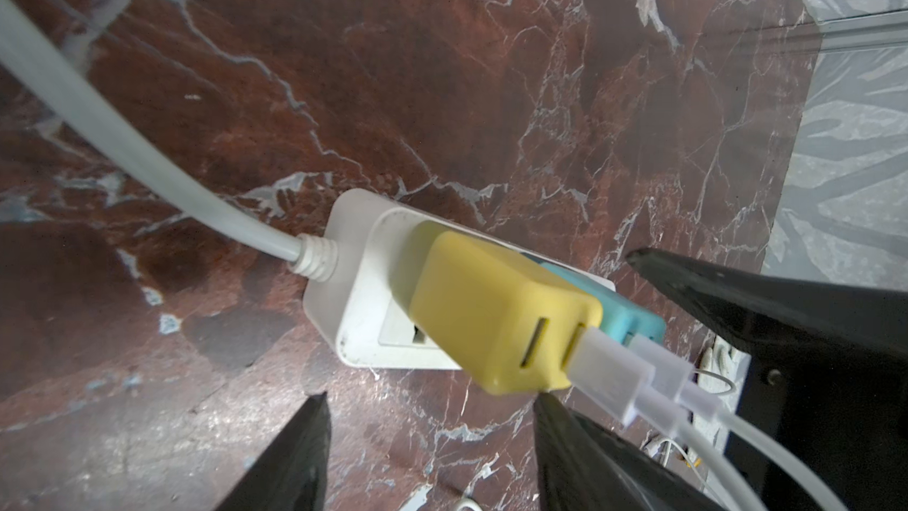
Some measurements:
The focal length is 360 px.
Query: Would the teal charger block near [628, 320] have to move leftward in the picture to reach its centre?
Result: yes
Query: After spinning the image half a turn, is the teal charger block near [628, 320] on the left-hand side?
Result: yes
